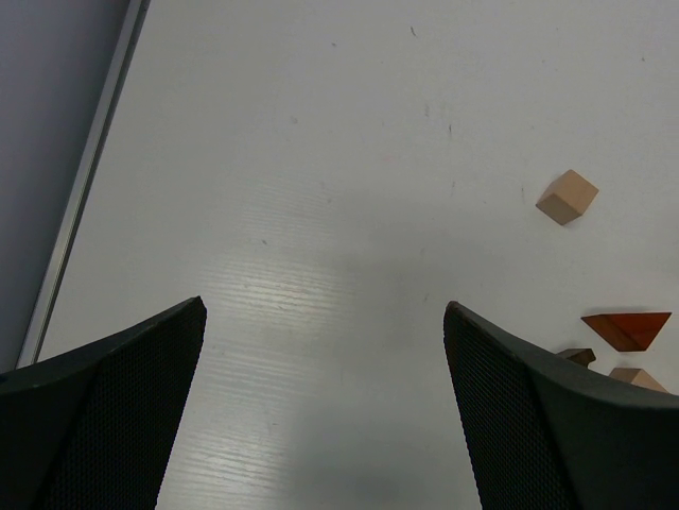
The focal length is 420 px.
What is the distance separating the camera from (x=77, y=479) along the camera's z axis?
8.0 cm

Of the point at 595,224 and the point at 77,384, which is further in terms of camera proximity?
the point at 595,224

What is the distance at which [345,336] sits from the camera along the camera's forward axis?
33.3 centimetres

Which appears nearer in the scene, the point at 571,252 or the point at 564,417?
the point at 564,417

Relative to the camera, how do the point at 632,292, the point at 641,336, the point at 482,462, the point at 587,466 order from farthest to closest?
1. the point at 632,292
2. the point at 641,336
3. the point at 482,462
4. the point at 587,466

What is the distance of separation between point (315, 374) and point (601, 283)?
0.258m

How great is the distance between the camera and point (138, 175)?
1.156 feet

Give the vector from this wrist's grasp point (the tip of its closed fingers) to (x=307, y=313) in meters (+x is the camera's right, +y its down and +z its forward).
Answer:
(-0.019, 0.028, 0.186)

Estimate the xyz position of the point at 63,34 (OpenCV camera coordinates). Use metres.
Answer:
(-0.240, -0.195, 0.359)

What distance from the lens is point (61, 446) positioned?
7.5cm

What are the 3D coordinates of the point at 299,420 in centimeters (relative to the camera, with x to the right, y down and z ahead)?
(-2.9, 12.4, 31.6)

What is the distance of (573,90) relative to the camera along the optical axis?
402 mm

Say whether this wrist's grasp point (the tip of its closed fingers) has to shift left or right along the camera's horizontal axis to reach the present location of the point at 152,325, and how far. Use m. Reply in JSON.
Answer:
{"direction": "left", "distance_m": 0.045}

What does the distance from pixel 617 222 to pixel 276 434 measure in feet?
1.142

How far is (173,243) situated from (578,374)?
31.9 cm

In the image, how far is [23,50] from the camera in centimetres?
32.1

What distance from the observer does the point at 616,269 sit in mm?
363

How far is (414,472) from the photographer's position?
31.3 cm

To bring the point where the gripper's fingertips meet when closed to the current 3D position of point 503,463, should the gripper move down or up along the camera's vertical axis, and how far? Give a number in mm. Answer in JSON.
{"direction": "down", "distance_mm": 29}

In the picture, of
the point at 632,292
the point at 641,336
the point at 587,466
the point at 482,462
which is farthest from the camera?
the point at 632,292

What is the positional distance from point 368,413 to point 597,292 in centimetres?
22.4

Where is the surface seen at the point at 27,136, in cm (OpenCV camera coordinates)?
(-25.3, -9.8, 33.3)

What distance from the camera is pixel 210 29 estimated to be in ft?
1.282

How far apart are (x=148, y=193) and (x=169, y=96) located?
0.095 metres

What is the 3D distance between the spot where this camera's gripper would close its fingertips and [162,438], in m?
0.064

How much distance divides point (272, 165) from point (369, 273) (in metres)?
0.127

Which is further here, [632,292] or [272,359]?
[632,292]
